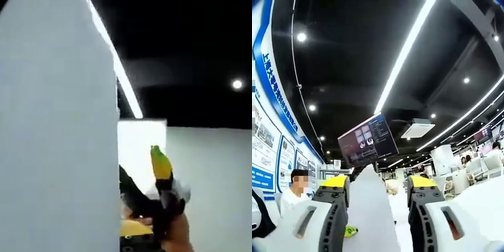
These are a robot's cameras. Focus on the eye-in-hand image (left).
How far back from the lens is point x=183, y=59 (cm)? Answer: 213.7 centimetres
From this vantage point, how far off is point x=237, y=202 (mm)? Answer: 1927 millimetres
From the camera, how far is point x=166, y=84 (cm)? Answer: 256.9 centimetres
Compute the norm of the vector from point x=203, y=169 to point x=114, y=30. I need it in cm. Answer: 231.0 centimetres
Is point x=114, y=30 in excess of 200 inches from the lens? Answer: no
